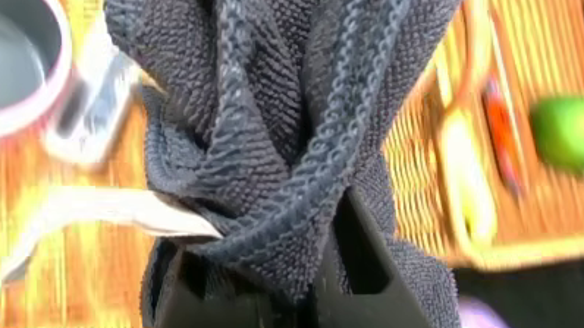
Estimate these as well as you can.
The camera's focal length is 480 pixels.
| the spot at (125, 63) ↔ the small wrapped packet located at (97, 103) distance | 0.031 m |
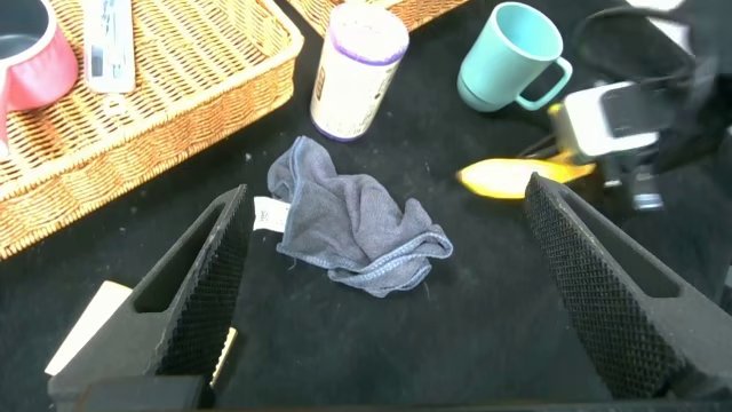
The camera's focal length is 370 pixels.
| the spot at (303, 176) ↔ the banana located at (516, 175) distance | 0.183 m |
